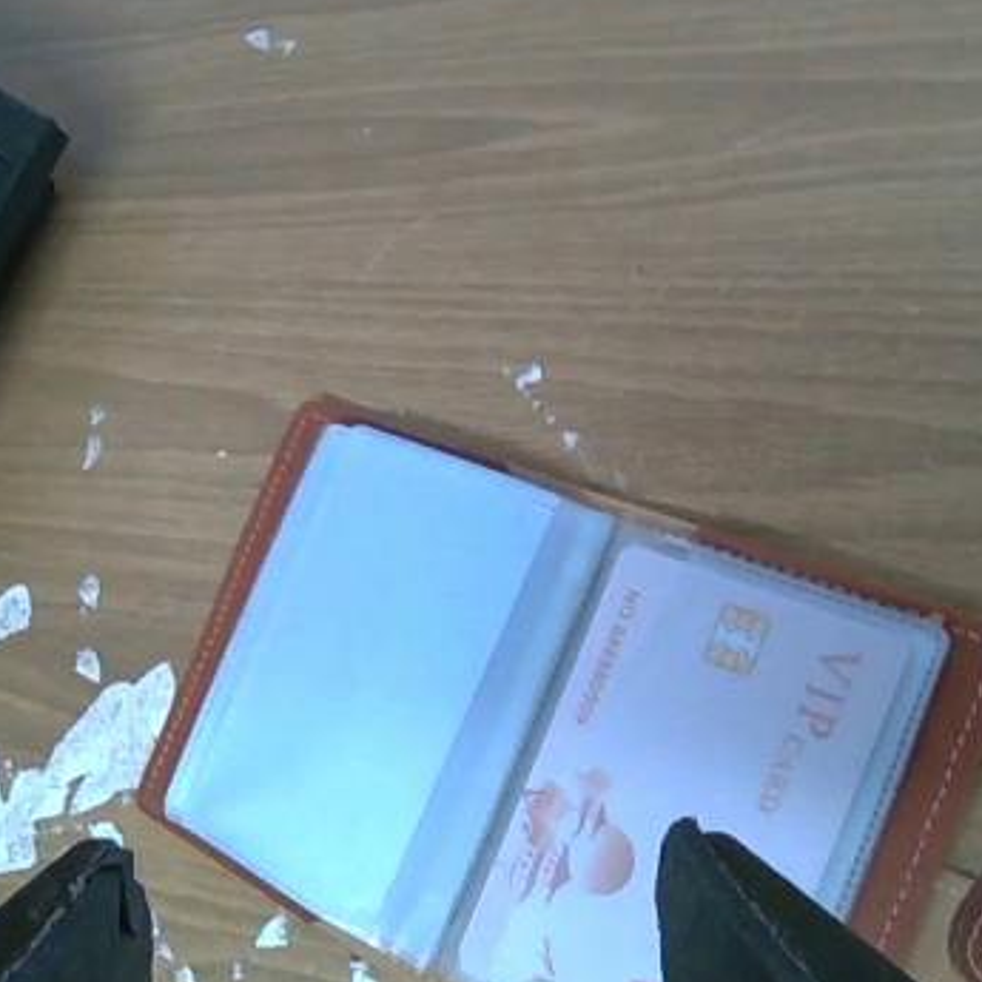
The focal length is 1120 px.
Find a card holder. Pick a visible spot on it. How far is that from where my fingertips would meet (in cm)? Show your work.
Where the fingertips would meet: pixel (405, 902), depth ≈ 9.6 cm
Card holder: pixel (411, 673), depth ≈ 22.6 cm
Forward = object depth − fingertip depth = 22.6 − 9.6 = 13.0 cm
Right of the fingertips ≈ 0.2 cm
Down from the fingertips ≈ -0.2 cm
Straight-line distance = √(forward² + right² + down²) = √(13.0² + 0.2² + (-0.2)²) = 13.0 cm
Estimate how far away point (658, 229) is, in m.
0.238
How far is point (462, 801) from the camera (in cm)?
21.5
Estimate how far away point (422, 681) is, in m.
0.224
